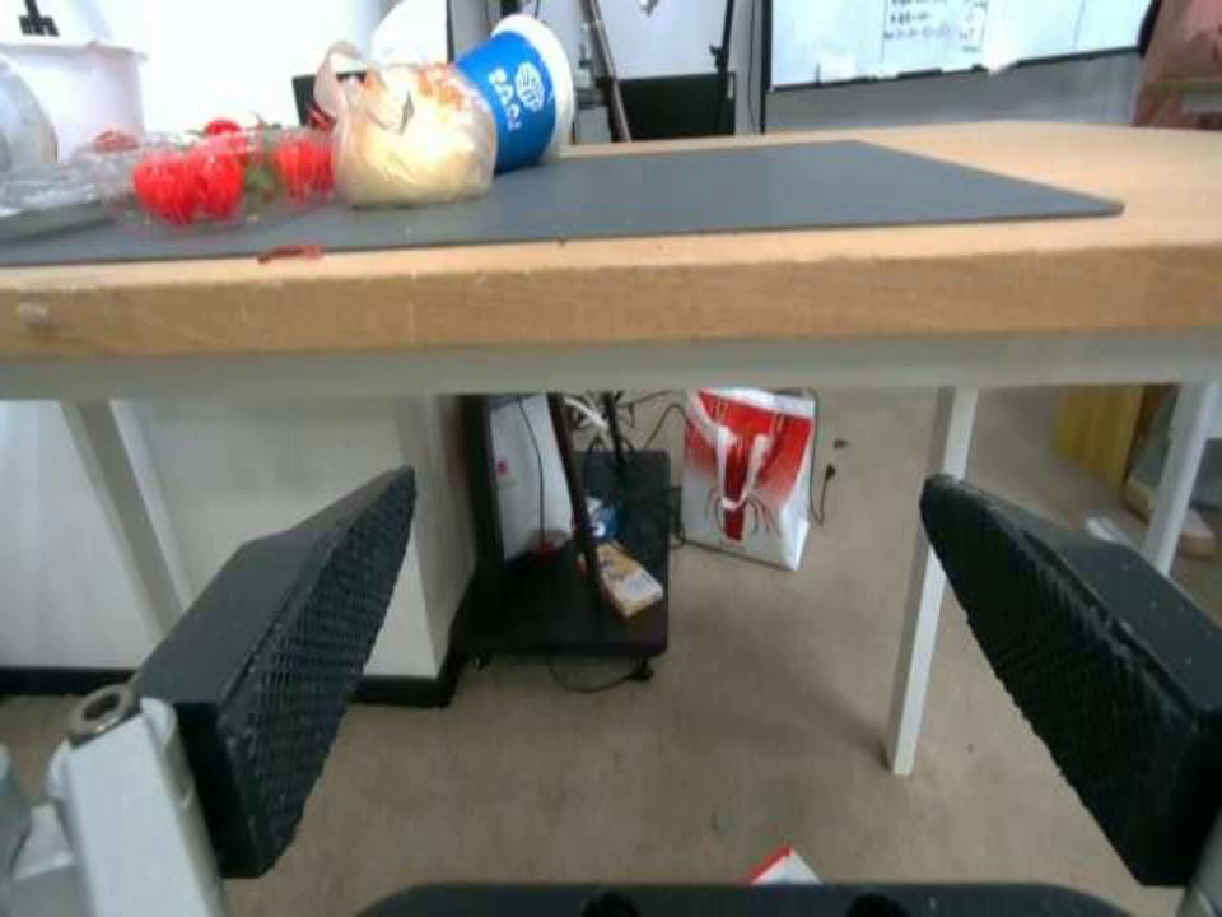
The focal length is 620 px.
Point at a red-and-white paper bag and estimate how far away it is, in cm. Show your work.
Position in the image: (745, 490)
Endpoints: (682, 475), (811, 481)
Size in pixels = sqrt((811 - 682)^2 + (481 - 475)^2) = 129 px
Physical size: about 28.5 cm
Depth = focal length * physical size / size in pixels = 620 * 28.5 / 129 = 137.0 cm
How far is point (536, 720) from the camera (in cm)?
107.6
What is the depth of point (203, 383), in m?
0.233
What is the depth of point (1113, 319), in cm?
17.5
